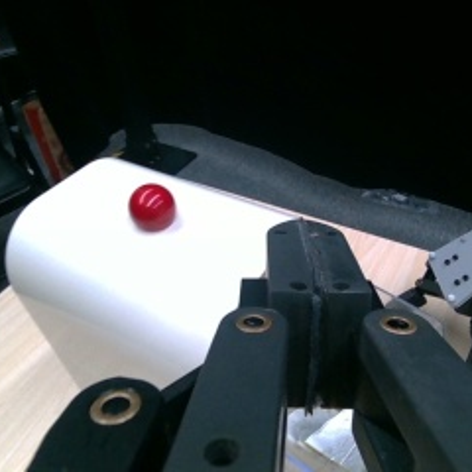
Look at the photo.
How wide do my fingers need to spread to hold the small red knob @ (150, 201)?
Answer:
23mm.
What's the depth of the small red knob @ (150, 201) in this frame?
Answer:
230mm.
